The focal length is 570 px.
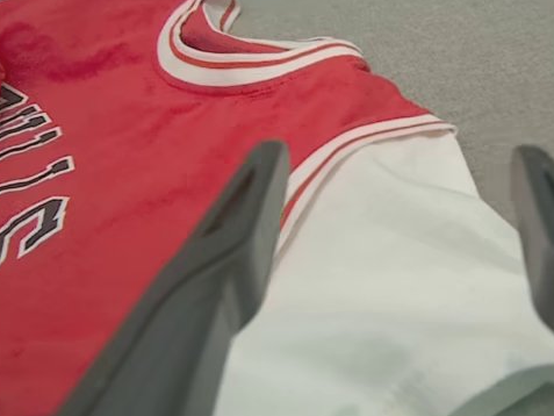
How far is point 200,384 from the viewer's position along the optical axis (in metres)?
0.075

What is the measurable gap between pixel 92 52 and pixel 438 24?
19.6 centimetres

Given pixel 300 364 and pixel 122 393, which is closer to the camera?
pixel 122 393

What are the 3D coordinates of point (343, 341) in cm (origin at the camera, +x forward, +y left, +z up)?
(17.5, -2.0, -3.9)

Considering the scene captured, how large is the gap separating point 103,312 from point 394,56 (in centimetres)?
18.1

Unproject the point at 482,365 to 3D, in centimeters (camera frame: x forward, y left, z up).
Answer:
(14.9, -5.4, -4.2)

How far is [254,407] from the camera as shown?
0.171 meters

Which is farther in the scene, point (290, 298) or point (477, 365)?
point (290, 298)

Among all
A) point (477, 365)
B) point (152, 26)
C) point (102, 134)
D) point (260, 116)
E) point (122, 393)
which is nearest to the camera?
point (122, 393)

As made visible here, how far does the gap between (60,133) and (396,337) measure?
0.677 feet

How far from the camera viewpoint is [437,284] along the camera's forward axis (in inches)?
6.90

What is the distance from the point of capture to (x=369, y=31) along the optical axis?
0.316 m

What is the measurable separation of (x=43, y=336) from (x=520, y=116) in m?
0.199

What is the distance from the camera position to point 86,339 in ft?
0.665

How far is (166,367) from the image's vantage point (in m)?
0.072

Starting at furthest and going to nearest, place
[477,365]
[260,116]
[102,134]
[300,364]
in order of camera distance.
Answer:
[102,134]
[260,116]
[300,364]
[477,365]

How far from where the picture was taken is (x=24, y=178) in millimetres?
280

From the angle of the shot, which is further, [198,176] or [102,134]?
[102,134]

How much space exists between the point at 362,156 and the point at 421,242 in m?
0.043

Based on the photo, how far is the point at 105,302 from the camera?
21.2cm

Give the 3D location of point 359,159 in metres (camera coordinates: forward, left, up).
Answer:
(0.211, -0.030, 0.018)

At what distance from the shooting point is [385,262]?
7.41 inches

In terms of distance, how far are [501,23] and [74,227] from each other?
0.231 m
